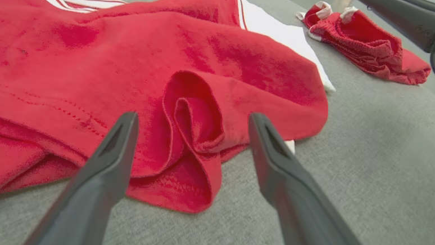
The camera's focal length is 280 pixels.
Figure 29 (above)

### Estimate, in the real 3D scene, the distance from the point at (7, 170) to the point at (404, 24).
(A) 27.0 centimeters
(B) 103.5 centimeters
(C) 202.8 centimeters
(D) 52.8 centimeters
(A)

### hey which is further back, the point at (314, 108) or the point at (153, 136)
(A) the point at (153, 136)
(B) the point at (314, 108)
(B)

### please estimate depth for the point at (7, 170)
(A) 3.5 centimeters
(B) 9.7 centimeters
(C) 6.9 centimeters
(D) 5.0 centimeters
(B)

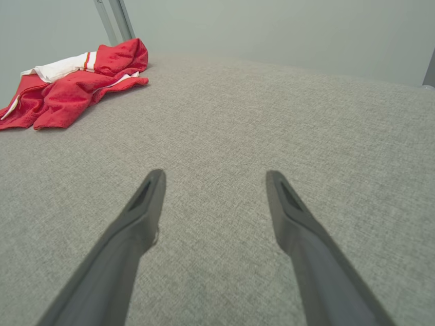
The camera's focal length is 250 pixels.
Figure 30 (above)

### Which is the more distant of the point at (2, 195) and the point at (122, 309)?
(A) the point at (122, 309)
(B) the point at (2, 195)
(B)

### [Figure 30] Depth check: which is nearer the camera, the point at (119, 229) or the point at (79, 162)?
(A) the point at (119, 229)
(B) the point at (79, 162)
(A)

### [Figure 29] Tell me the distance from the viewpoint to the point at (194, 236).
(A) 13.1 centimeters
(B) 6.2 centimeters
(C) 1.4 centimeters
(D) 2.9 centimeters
(A)

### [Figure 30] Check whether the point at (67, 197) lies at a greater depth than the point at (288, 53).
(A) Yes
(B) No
(B)

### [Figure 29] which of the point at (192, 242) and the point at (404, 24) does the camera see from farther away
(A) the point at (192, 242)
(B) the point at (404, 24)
(B)

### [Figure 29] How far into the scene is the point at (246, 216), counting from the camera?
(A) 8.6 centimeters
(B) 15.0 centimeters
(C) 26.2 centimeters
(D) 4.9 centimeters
(B)

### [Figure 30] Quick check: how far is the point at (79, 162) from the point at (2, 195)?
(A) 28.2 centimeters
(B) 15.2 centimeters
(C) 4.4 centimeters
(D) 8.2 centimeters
(D)

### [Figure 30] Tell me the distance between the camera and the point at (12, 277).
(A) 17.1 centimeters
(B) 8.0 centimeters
(A)

